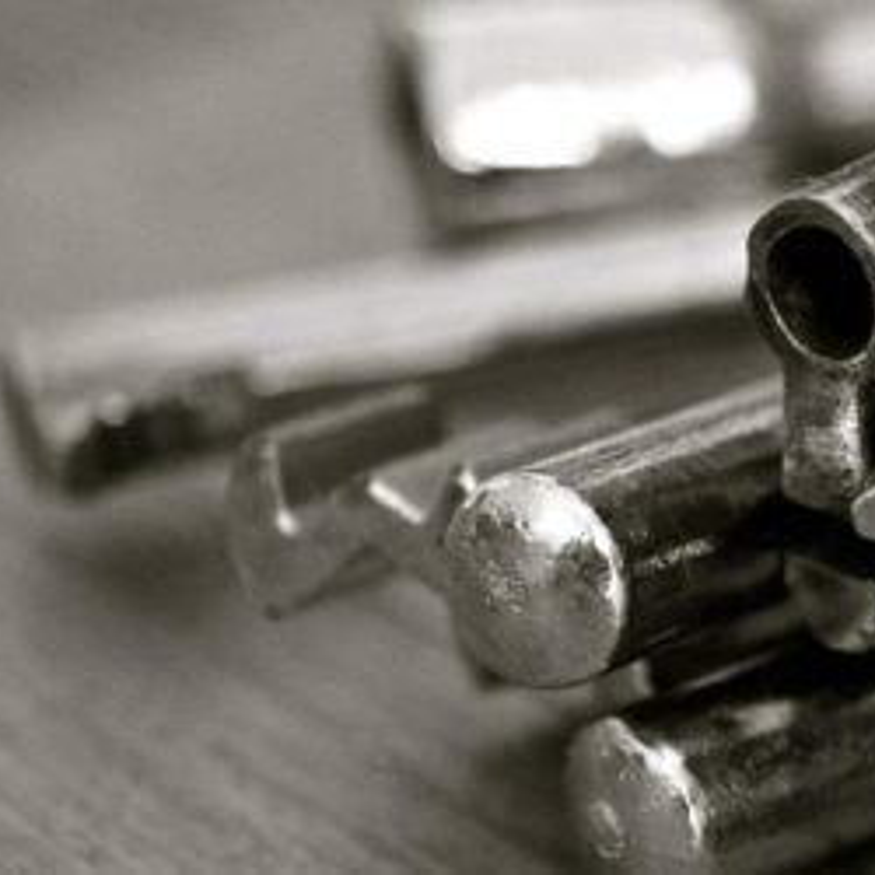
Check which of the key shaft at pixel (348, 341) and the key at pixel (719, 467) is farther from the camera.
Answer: The key shaft.
